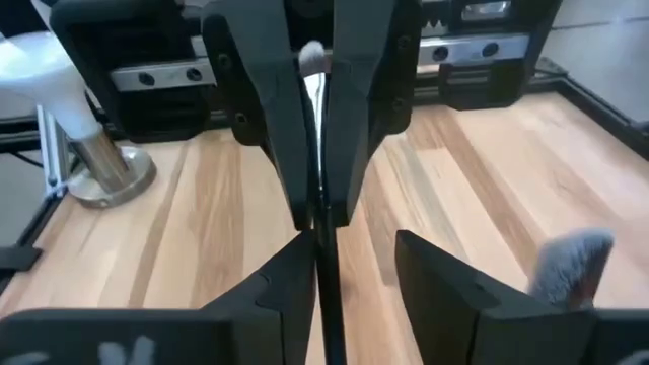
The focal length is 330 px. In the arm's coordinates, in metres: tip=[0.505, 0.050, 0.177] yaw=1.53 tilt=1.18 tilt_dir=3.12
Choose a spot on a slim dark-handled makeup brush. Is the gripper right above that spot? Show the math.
Slim dark-handled makeup brush: at (321, 113)
Where the gripper would land: (357, 239)
Gap right in the picture ≈ -0.011 m
Gap up in the picture ≈ 0.023 m
Picture right, in the arm's axes = (cos(yaw), sin(yaw)) = (cos(1.53), sin(1.53)) = (0.041, 0.999)
Picture up, in the arm's axes = (-sin(yaw), cos(yaw)) = (-0.999, 0.041)
Move = gap right × picture right + gap up × picture up = -0.011 × (0.041, 0.999) + 0.023 × (-0.999, 0.041) = (-0.023, -0.010) m
Target = tip + move = (0.505, 0.050) + (-0.023, -0.010) = (0.482, 0.040) m
Distance to move = √((-0.023)² + (-0.010)²) = 0.025 m
Lined up (within 0.02 m)? 0.025 ≥ 0.02, so no
